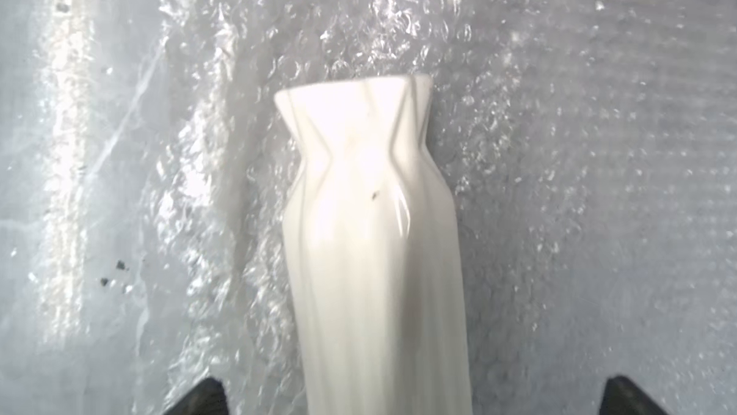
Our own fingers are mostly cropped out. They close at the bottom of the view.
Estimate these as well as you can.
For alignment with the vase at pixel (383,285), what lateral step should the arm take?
6 mm to the left.
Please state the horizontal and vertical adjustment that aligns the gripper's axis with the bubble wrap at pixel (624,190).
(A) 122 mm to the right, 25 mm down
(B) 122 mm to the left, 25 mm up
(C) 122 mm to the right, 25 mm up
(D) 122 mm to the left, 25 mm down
A
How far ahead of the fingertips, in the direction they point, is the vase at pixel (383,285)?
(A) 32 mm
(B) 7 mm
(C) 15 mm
A
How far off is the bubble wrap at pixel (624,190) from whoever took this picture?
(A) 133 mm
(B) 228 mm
B
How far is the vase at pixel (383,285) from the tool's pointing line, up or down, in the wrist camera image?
4 mm up.
